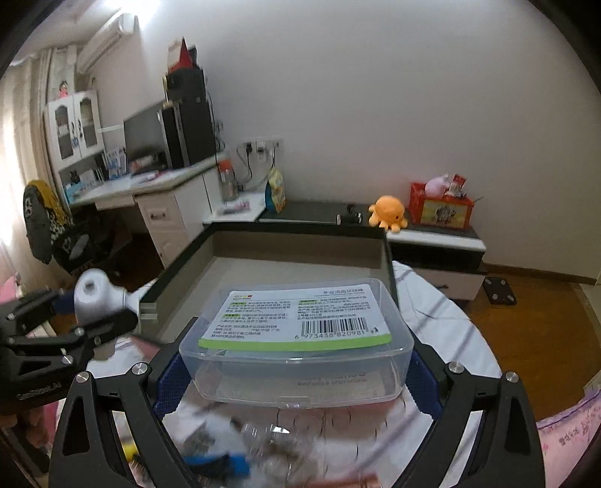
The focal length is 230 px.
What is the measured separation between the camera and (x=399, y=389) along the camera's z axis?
0.072m

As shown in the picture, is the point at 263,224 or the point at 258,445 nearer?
the point at 258,445

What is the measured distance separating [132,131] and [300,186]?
1.298 meters

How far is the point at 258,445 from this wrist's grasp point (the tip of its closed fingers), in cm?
12.3

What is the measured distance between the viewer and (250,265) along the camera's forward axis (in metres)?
0.349

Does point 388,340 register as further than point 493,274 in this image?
No

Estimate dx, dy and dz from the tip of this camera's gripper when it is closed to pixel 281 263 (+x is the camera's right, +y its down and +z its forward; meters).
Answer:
(-0.022, -0.027, 0.219)

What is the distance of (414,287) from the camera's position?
28.1 centimetres

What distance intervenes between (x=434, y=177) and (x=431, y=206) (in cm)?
24.4

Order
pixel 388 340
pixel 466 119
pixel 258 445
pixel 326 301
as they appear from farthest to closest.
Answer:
pixel 466 119
pixel 258 445
pixel 326 301
pixel 388 340

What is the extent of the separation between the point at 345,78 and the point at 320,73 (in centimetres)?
12.7

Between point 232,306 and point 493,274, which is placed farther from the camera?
point 493,274

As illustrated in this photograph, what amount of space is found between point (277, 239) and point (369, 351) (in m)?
0.291

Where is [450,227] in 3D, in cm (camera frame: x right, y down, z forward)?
(79.5, -15.1, 99.4)

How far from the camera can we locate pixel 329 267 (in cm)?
33.2

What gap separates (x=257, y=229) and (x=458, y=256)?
102.4 cm

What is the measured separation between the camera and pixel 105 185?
133.7 centimetres

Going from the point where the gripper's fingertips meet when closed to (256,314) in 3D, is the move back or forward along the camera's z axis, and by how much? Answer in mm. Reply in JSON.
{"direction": "back", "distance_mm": 34}

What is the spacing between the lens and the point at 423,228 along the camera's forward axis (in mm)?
1000

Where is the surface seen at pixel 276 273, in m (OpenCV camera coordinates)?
(-0.027, 0.023, 0.330)

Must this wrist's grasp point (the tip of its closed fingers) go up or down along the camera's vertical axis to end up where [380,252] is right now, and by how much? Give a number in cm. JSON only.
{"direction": "up", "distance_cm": 4.2}

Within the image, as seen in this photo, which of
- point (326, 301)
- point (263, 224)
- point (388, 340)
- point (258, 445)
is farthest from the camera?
point (263, 224)

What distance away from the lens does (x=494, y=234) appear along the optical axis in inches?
43.56

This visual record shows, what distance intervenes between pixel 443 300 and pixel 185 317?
1.099 ft

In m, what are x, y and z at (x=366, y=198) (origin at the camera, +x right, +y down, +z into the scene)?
(0.403, -0.335, 1.255)

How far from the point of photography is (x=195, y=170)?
1047 mm

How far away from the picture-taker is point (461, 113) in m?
0.809
